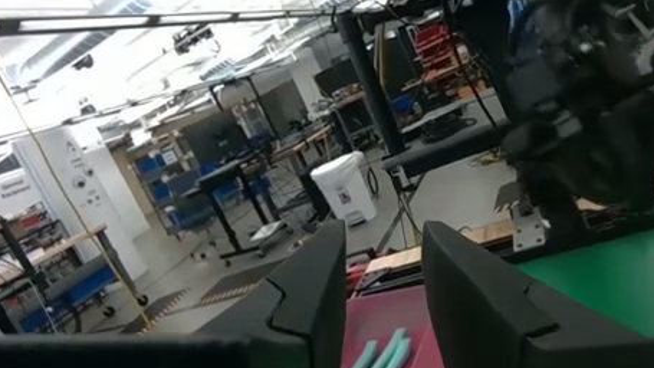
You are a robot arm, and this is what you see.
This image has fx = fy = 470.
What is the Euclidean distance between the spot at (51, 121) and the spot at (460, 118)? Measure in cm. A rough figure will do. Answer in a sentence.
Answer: It comes to 521 centimetres.
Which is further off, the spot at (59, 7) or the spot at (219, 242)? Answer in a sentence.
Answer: The spot at (219, 242) is the more distant one.
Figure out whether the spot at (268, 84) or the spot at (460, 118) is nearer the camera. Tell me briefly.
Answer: The spot at (460, 118), it seems.
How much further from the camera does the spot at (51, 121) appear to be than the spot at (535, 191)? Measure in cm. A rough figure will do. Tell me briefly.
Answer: Roughly 445 centimetres farther from the camera.
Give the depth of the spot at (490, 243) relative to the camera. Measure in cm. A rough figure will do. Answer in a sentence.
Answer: The camera is 80 centimetres from the spot at (490, 243).
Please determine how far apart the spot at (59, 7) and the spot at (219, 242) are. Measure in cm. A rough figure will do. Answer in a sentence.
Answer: My estimate is 269 centimetres.
